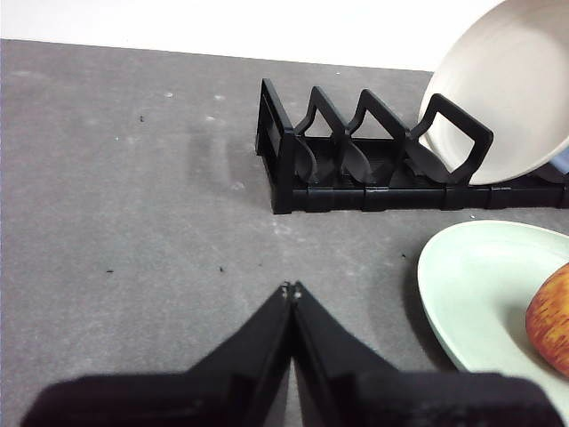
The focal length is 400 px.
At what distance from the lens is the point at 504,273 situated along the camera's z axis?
1.026 ft

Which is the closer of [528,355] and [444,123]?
[528,355]

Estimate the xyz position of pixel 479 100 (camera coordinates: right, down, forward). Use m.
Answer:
(0.201, -0.121, 0.432)

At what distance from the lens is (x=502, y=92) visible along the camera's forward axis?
1.353 feet

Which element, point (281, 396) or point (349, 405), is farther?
point (281, 396)

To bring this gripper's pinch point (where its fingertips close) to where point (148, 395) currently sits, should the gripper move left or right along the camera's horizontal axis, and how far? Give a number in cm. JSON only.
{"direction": "left", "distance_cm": 1.9}

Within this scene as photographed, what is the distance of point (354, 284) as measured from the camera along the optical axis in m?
0.290

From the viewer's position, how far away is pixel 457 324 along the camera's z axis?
0.264m

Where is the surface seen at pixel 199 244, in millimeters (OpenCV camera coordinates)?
(-68, 22, 301)

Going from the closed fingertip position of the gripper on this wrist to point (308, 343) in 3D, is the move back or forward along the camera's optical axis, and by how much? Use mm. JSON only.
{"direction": "back", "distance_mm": 43}

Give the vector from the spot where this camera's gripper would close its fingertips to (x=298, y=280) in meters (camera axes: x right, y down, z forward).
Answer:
(0.005, 0.020, 0.152)

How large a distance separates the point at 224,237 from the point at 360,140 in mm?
212

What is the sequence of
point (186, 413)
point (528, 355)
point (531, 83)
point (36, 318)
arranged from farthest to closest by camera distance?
point (531, 83)
point (528, 355)
point (36, 318)
point (186, 413)

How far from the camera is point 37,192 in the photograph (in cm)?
32.1

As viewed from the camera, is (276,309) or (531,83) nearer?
(276,309)

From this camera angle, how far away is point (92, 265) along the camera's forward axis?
26.9 centimetres

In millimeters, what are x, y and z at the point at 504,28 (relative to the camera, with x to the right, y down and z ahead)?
(222, -193, 422)

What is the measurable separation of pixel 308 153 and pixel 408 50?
504mm

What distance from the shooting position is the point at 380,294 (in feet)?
0.935

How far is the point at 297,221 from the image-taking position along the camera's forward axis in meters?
0.341

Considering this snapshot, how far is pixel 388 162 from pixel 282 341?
0.304 metres

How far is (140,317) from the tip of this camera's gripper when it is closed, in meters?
0.145

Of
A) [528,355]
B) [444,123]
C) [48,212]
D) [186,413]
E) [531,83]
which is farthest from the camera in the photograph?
[444,123]

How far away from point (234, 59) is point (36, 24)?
301 millimetres

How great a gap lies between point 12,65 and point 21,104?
0.452 ft

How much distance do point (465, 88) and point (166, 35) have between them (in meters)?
0.473

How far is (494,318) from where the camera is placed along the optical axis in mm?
274
